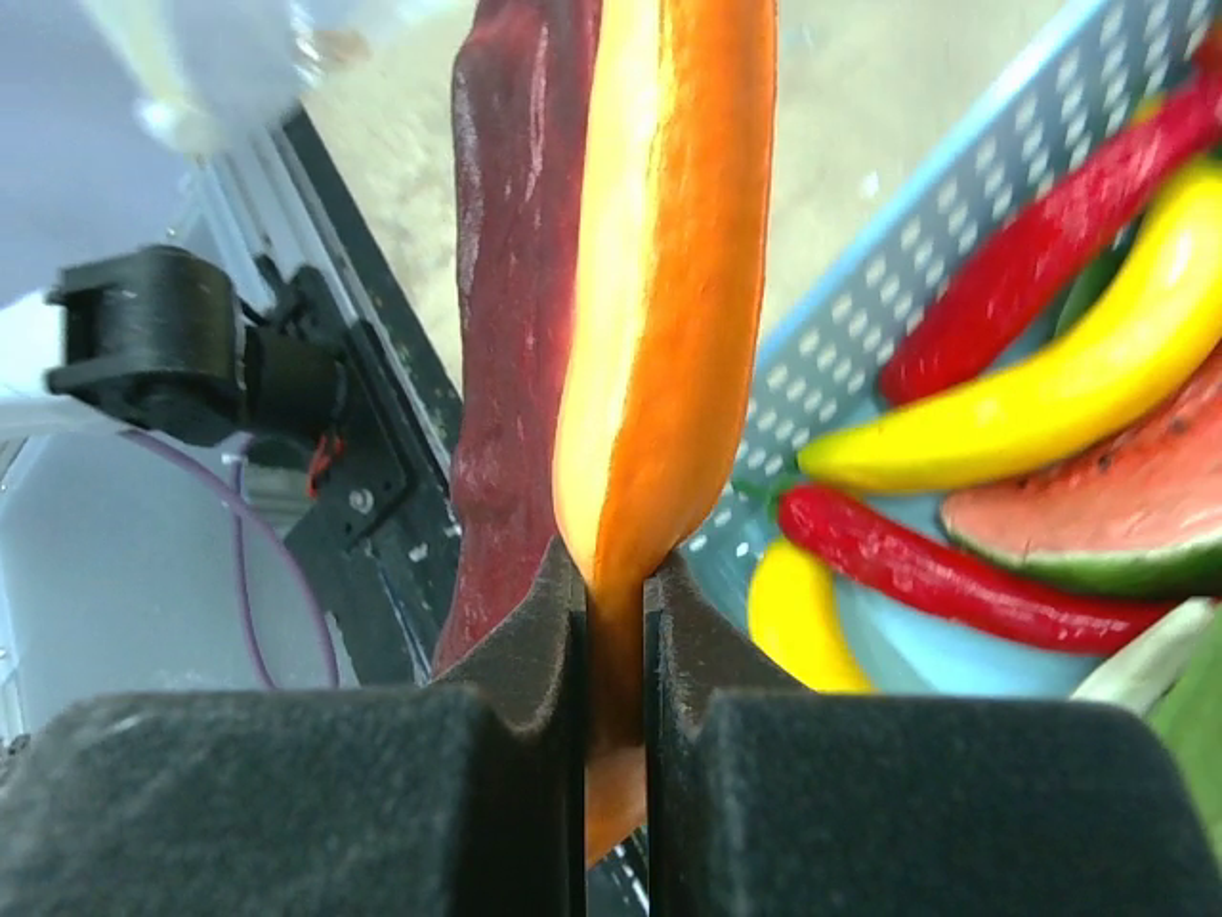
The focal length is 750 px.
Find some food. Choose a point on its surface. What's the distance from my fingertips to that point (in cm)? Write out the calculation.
Where the fingertips would meet: at (617, 548), depth ≈ 15.0 cm
Food: at (1033, 256), depth ≈ 23.1 cm
Forward = object depth − fingertip depth = 23.1 − 15.0 = 8.1 cm
Right of the fingertips ≈ 12.9 cm
Down from the fingertips ≈ -8.2 cm
Total distance = √(forward² + right² + down²) = √(8.1² + 12.9² + (-8.2)²) = 17.3 cm
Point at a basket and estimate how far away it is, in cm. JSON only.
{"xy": [1110, 52], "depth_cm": 21.5}
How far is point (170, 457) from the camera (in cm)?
42.8
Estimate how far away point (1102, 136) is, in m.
0.246
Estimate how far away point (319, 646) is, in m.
0.452
